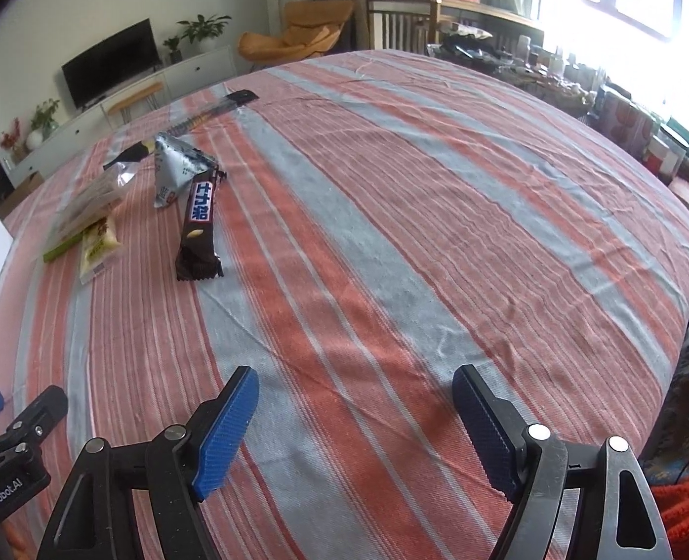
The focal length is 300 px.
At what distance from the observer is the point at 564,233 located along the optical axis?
163 mm

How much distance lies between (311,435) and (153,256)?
15.3 cm

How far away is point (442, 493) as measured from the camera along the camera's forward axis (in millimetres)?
87

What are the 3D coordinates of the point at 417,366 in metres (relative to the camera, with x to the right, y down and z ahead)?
(0.030, 0.036, 0.120)

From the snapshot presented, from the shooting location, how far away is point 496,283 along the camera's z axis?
14.2 centimetres

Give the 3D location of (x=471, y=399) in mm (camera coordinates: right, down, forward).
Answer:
(43, 40, 91)

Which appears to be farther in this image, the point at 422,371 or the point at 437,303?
the point at 437,303

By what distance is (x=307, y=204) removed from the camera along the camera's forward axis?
0.189 m

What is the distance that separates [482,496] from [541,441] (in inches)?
1.77

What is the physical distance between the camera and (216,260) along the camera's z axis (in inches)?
6.00

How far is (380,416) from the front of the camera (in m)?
0.108

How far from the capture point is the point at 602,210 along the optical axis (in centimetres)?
17.8

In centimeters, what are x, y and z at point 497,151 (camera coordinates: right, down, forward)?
(13.3, -11.4, 22.7)

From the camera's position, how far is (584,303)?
12.9 centimetres

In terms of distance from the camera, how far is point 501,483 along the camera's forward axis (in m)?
0.060

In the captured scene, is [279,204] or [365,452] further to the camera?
[279,204]

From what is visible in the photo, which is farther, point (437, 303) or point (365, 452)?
point (437, 303)

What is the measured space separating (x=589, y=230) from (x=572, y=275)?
0.191ft

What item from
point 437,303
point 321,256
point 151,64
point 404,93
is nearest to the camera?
point 437,303

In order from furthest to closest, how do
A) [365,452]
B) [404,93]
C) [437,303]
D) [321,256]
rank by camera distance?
[404,93], [321,256], [437,303], [365,452]

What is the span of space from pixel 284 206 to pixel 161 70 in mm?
2718

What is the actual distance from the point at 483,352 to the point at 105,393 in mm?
189

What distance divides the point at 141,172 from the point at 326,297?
10.51 inches
